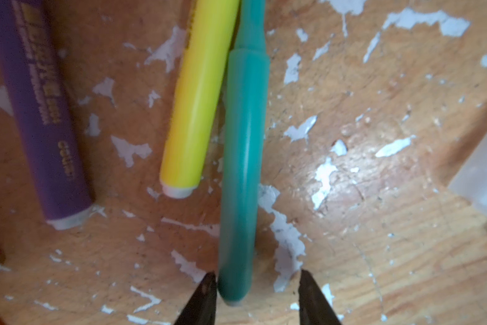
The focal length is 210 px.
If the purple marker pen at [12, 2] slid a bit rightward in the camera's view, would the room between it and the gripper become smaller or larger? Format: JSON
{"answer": "smaller"}

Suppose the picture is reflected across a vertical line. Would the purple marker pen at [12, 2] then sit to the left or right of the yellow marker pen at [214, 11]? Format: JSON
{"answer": "right"}

